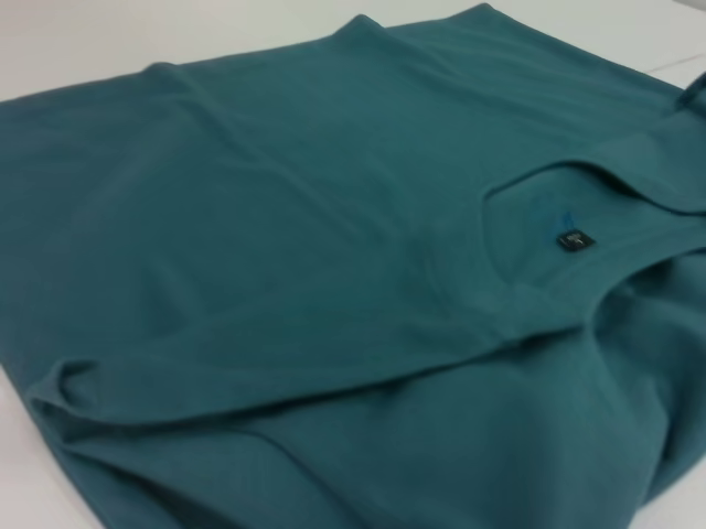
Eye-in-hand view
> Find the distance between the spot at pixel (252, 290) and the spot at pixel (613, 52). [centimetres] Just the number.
45.1
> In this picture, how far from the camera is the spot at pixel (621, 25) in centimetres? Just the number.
66.0
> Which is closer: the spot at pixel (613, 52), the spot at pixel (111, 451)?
spot at pixel (111, 451)
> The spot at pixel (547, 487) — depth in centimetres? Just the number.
23.1
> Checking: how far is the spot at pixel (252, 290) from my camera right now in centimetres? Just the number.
30.2
